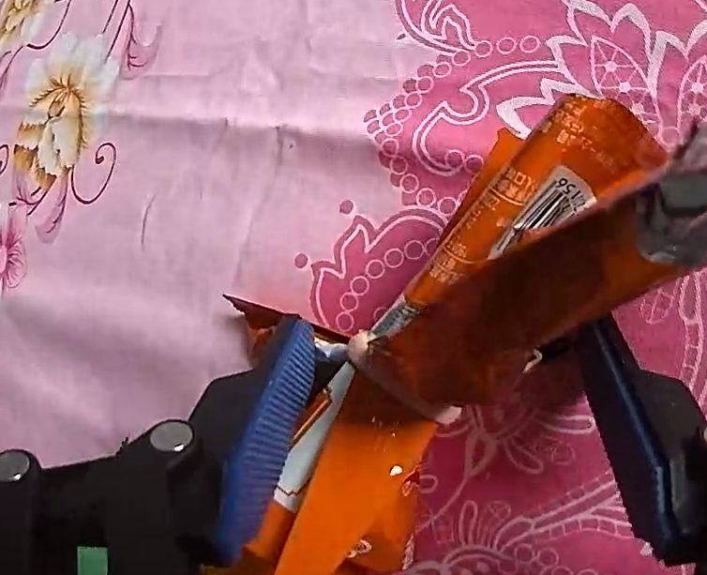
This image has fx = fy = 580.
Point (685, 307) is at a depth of 0.111 metres.
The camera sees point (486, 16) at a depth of 0.142 metres.
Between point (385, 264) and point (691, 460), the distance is 0.093 metres.
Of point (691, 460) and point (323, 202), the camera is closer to point (691, 460).
